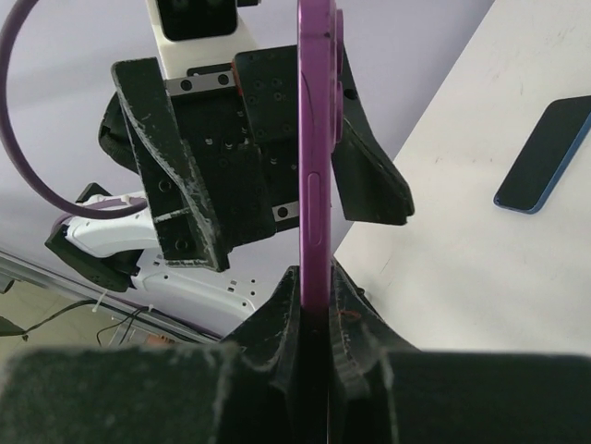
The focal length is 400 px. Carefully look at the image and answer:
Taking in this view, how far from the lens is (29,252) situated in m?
0.779

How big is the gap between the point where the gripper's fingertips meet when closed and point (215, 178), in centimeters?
9.1

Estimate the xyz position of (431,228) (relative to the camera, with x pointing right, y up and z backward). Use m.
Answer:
(0.202, -0.009, -0.579)

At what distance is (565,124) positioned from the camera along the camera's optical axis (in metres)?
0.429

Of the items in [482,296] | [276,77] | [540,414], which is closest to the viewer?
[540,414]

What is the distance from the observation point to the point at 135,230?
17.12 inches

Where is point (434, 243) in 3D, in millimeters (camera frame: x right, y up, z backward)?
(198, -31, -554)

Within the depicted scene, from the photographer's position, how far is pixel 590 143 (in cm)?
39.6

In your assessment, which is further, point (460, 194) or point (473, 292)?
point (460, 194)

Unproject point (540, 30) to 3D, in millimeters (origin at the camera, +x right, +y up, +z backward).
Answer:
(371, 289, -577)

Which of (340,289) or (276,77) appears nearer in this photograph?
(340,289)

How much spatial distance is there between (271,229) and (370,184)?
0.066 metres

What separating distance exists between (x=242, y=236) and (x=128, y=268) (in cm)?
36.0

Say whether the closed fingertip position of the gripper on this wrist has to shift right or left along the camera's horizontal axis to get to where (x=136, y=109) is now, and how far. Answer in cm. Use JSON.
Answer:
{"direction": "left", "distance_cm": 8.0}

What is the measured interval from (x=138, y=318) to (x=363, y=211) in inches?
29.56

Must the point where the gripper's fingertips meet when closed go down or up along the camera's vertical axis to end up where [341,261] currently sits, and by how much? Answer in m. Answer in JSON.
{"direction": "down", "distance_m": 0.060}

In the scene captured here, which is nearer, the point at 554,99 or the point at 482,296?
the point at 482,296

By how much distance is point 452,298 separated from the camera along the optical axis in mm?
468

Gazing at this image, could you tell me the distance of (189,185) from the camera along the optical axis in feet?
0.548

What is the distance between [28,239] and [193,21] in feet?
2.384

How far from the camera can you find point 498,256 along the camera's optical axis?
435mm

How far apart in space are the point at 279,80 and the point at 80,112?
2.129 feet

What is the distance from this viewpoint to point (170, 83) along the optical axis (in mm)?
202

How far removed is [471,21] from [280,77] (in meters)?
0.753

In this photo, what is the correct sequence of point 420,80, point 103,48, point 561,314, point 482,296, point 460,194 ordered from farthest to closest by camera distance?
point 420,80 → point 103,48 → point 460,194 → point 482,296 → point 561,314

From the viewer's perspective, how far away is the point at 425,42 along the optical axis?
0.786m

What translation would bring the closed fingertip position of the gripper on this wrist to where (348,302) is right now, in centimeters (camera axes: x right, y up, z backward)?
(0.5, -0.2, 4.5)
